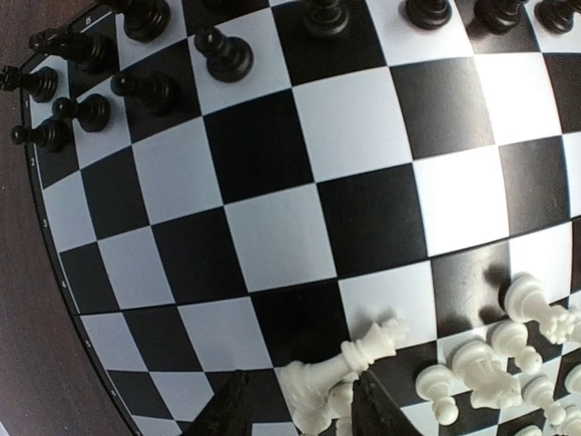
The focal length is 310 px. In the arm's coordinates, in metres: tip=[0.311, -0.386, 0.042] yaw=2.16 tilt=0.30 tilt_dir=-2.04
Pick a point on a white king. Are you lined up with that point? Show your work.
White king: at (349, 359)
Spot straight below the gripper: (306, 369)
Error right in the picture ~ 0.016 m
Error up in the picture ~ 0.007 m
Picture right, in the arm's axes = (cos(yaw), sin(yaw)) = (cos(2.16), sin(2.16)) = (-0.556, 0.831)
Picture up, in the arm's axes = (-sin(yaw), cos(yaw)) = (-0.831, -0.556)
Move = error right * picture right + error up * picture up = 0.016 * (-0.556, 0.831) + 0.007 * (-0.831, -0.556) = (-0.015, 0.009) m
New position = tip + move = (0.311, -0.386) + (-0.015, 0.009) = (0.296, -0.377) m
Distance to move = sqrt((-0.015)**2 + 0.009**2) = 0.017 m
Lined up (within 0.02 m)? 0.017 < 0.02, so yes
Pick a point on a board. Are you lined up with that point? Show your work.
Board: at (263, 145)
Spot straight below the gripper: (306, 369)
Error right in the picture ~ -0.015 m
Error up in the picture ~ 0.078 m
Picture right, in the arm's axes = (cos(yaw), sin(yaw)) = (cos(2.16), sin(2.16)) = (-0.556, 0.831)
Picture up, in the arm's axes = (-sin(yaw), cos(yaw)) = (-0.831, -0.556)
Move = error right * picture right + error up * picture up = -0.015 * (-0.556, 0.831) + 0.078 * (-0.831, -0.556) = (-0.056, -0.056) m
New position = tip + move = (0.311, -0.386) + (-0.056, -0.056) = (0.255, -0.442) m
Distance to move = sqrt((-0.056)**2 + (-0.056)**2) = 0.079 m
Lined up (within 0.02 m)? 0.079 >= 0.02, so no
